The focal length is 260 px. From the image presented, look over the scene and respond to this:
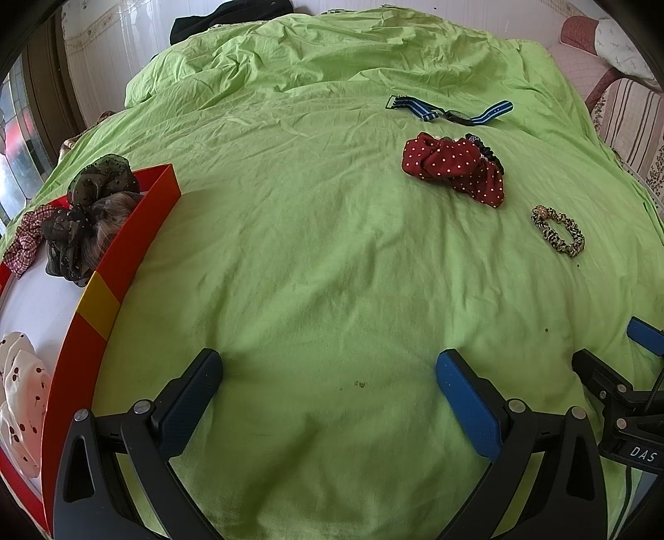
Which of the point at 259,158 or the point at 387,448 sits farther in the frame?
the point at 259,158

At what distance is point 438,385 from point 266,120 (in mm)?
314

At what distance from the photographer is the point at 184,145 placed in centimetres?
24.2

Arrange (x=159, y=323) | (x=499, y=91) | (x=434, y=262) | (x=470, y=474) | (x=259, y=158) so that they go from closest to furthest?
1. (x=470, y=474)
2. (x=159, y=323)
3. (x=434, y=262)
4. (x=259, y=158)
5. (x=499, y=91)

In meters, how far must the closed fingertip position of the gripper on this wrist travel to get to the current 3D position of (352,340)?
0.028

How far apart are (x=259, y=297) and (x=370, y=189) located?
0.103 meters

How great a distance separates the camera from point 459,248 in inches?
5.41

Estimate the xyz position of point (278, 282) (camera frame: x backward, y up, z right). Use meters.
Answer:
(-0.123, -0.002, -0.025)

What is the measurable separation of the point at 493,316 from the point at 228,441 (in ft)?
0.439

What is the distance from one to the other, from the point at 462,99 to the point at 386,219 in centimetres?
39.1

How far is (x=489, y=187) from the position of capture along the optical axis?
0.155m

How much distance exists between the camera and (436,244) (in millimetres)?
138

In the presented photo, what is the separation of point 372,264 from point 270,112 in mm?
279

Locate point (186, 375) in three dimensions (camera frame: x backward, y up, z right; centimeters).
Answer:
(-7.8, -3.6, -5.3)

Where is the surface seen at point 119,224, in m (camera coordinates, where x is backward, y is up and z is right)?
(-0.116, 0.033, -0.131)

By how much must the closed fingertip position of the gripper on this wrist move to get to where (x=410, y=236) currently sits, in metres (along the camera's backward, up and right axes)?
(-0.009, 0.058, 0.046)

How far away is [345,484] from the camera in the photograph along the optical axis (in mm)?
67

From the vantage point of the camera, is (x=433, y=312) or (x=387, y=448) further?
(x=433, y=312)

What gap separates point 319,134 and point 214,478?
0.270 meters

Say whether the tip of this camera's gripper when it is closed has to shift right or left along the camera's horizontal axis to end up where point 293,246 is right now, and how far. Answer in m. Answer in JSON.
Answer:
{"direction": "left", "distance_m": 0.020}

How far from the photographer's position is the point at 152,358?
0.313ft

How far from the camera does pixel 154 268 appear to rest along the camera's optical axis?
130 mm

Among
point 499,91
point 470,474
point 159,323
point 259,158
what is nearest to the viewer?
point 470,474

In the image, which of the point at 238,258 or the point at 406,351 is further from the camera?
the point at 238,258

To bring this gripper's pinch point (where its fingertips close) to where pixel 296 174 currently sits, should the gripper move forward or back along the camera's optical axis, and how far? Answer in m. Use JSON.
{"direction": "forward", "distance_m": 0.050}

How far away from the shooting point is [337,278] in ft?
0.408

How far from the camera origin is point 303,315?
11.2 centimetres
